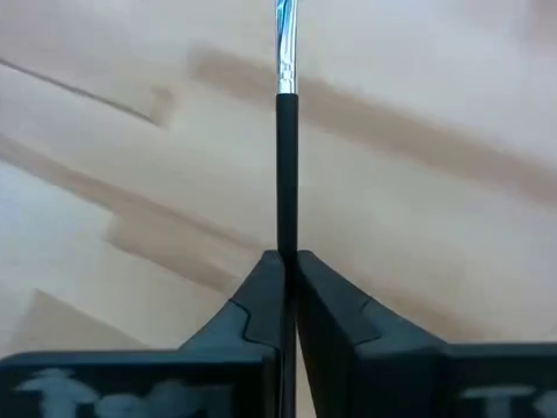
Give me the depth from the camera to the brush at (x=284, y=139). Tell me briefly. The brush at (x=284, y=139) sits about 10.2 centimetres away.
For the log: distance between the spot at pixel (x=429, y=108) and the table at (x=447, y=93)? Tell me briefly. Around 1.0 centimetres.
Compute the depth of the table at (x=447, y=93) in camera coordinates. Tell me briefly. Estimated at 15.7 centimetres.
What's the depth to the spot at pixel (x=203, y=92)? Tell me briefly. It's roughly 16.4 centimetres from the lens.
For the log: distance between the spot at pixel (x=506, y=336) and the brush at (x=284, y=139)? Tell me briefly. About 11.3 centimetres.
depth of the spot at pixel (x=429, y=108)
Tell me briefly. It's 15.6 centimetres away.
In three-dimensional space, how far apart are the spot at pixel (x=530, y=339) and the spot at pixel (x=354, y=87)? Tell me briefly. I get 11.7 centimetres.
